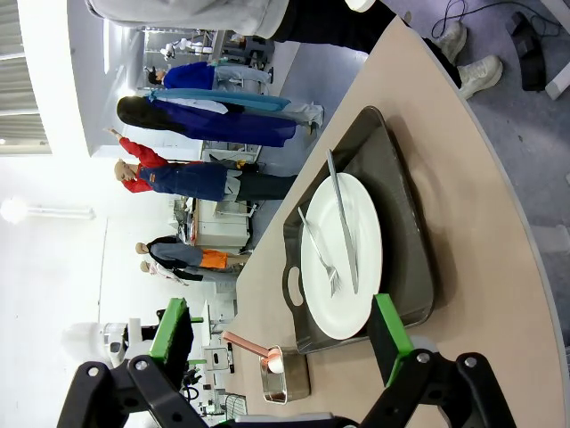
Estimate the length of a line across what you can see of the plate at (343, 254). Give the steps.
Real span: about 25.1 cm
Edge pixels: (341, 173), (341, 340)
Span in pixels = 340 - 173 = 167 px
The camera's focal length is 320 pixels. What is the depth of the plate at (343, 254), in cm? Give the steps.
Depth = focal length * real span / span in pixels = 320 * 25.1 / 167 = 48.1 cm
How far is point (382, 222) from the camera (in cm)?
41.7
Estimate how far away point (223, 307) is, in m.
5.050
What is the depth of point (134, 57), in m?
4.189
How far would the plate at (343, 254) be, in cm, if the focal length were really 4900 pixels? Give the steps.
Depth = focal length * real span / span in pixels = 4900 * 25.1 / 167 = 736.5 cm
